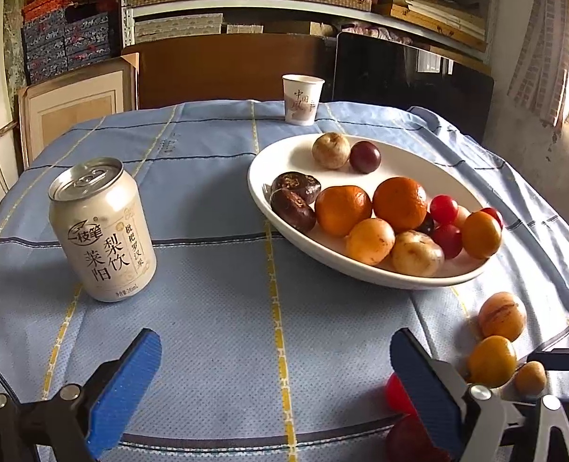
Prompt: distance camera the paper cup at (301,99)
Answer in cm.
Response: 45.8 cm.

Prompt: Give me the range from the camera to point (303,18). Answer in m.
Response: 1.106 m.

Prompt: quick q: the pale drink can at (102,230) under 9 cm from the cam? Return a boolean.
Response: False

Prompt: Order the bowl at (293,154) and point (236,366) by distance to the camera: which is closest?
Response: Point (236,366).

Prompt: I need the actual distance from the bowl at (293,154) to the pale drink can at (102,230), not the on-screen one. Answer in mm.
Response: 239 mm.

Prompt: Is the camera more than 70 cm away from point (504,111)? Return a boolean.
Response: True

